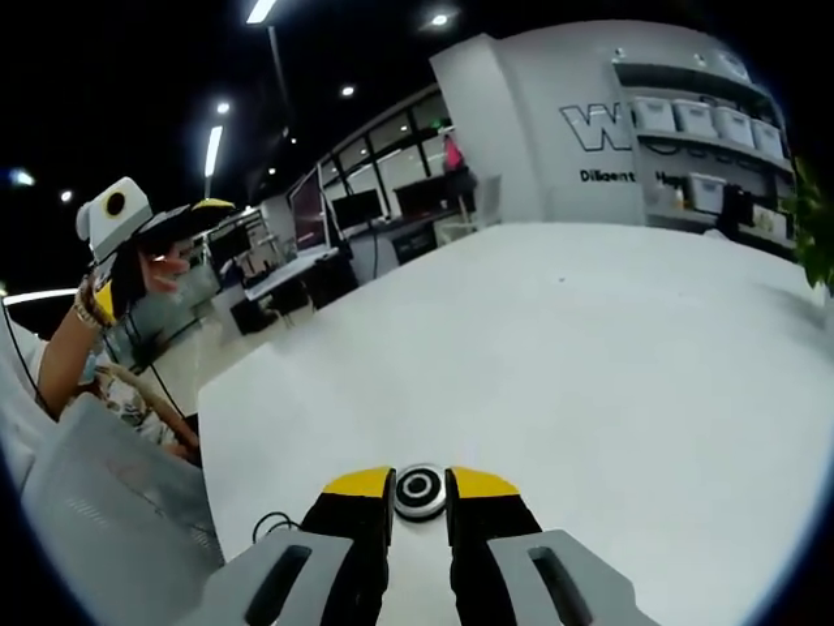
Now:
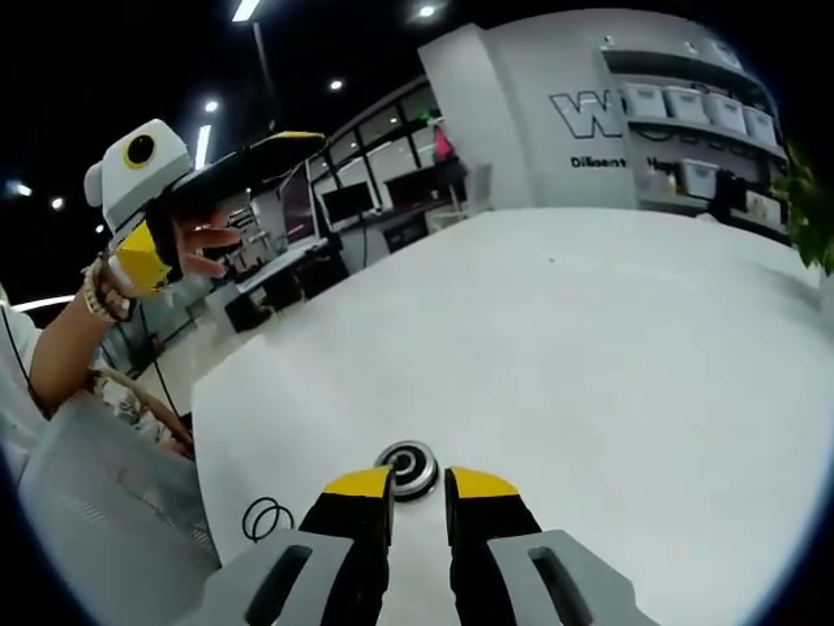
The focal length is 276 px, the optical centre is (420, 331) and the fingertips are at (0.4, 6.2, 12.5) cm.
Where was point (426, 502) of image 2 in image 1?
[439, 523]
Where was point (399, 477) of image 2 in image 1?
[414, 500]
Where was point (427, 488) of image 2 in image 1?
[441, 510]
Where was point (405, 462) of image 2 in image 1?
[421, 485]
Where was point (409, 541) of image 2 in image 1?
[421, 560]
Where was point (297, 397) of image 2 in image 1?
[307, 409]
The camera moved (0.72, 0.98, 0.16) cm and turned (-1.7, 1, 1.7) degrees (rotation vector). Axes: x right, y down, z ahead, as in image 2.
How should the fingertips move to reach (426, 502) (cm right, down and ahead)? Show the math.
Match in image 1: (439, 523)
Lens distortion: large, but it has little effect on this depth
With the camera's turn undone = (439, 523) rotated by (1.7, -1, -1.7) degrees = (439, 510)
Disparity in x = 439 − 426 = 13 px
Pixels from centre = 439 − 420 = 19 px
Depth = (focal length × move right − pixels from centre × move ahead) ÷ disparity = (276 × 0.72 − 19 × 0.16) ÷ 13 = (198.72 − 3.04) ÷ 13 = 195.68 ÷ 13 = 15.1 cm
Right of the camera ≈ 0.4 cm
Down from the camera ≈ 10.8 cm
Offset = (right, down, depth) − fingertips = (0.4, 10.8, 15.1) − (0.4, 6.2, 12.5) = (0.0, 4.6, 2.6) cm
Between the fingers? no
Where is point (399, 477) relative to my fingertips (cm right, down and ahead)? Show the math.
Match in image 1: (414, 500)
Lens distortion: too large to triangulate
Depth by eye ≈ 15.3 cm
Right of the camera ≈ -1.3 cm
Down from the camera ≈ 9.0 cm
Offset = (right, down, depth) − fingertips = (-1.3, 9.0, 15.3) − (0.4, 6.2, 12.5) = (-1.7, 2.8, 2.8) cm
Between the fingers? no
